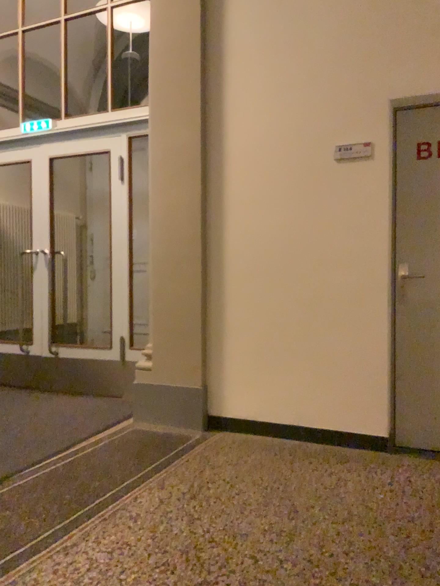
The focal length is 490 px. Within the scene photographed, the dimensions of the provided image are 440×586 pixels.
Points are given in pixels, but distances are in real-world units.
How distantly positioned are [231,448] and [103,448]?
74 centimetres

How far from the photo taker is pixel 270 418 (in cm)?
311

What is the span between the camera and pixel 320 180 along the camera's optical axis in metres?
2.97

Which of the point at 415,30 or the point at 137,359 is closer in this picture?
the point at 415,30

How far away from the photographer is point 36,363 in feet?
14.3

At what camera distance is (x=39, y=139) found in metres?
4.36

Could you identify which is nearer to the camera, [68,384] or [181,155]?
[181,155]

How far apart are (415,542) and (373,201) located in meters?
1.78

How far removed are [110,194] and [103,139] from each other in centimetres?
49

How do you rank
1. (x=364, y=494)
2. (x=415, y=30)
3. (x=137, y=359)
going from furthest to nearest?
(x=137, y=359) > (x=415, y=30) > (x=364, y=494)

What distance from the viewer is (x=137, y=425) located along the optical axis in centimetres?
326

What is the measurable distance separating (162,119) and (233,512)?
247 cm

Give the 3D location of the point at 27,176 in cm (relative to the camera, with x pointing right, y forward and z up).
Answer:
(-175, 450, 101)

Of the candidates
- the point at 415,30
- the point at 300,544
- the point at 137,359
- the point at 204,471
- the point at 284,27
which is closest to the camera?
the point at 300,544

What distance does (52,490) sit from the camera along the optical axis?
89.6 inches

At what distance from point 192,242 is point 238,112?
2.92 feet

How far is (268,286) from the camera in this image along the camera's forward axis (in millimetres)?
3119

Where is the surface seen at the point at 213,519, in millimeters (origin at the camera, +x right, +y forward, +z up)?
(-24, 2002, -948)

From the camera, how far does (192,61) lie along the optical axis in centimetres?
322

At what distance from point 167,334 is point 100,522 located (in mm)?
1498

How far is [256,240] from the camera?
314cm

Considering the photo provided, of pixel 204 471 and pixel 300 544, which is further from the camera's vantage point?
pixel 204 471

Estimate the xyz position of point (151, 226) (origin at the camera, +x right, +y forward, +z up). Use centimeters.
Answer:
(-46, 338, 41)
